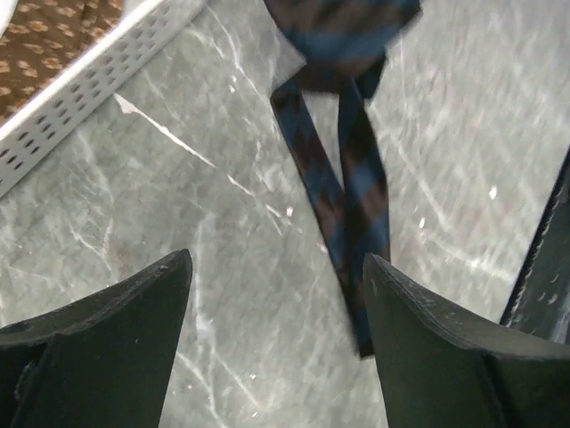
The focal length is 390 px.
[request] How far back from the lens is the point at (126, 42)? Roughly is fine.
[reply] 10 inches
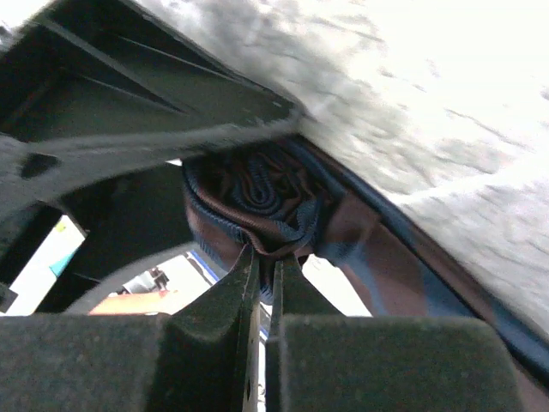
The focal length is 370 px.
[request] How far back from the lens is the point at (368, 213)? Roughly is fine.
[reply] 5 inches
